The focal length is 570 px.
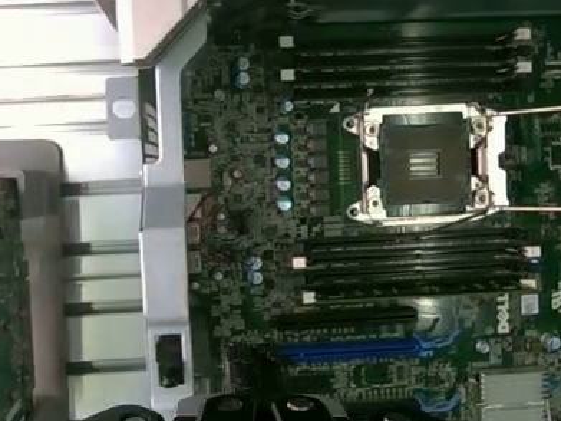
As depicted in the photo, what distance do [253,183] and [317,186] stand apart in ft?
0.133

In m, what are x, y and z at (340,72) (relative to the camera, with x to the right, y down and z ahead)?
(0.037, -0.087, 0.357)

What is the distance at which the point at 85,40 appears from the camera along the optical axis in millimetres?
354

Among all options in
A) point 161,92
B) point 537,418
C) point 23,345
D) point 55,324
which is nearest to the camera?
point 161,92

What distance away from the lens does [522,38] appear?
35.6cm

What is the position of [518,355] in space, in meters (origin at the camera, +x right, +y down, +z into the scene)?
(0.155, 0.095, 0.388)

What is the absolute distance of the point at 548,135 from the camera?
38.1cm

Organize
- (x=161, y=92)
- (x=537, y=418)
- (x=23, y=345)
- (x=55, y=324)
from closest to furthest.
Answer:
(x=161, y=92), (x=23, y=345), (x=55, y=324), (x=537, y=418)

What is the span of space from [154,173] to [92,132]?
0.538ft

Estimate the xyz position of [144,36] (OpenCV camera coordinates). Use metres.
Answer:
(-0.050, -0.064, 0.202)

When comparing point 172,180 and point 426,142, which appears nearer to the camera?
point 172,180

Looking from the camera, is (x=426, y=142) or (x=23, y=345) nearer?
(x=23, y=345)

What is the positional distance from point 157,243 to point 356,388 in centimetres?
22.1

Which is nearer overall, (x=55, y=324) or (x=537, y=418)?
(x=55, y=324)

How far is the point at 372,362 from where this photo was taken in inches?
14.83

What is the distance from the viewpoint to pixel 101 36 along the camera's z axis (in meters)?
0.355

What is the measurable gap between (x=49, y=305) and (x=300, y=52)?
0.230 meters

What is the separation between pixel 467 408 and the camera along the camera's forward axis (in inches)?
15.18

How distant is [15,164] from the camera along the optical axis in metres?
0.352

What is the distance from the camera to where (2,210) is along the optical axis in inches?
11.77

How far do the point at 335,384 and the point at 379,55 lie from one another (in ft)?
0.697

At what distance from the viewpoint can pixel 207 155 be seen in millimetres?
353

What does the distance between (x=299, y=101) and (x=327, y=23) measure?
0.051 m
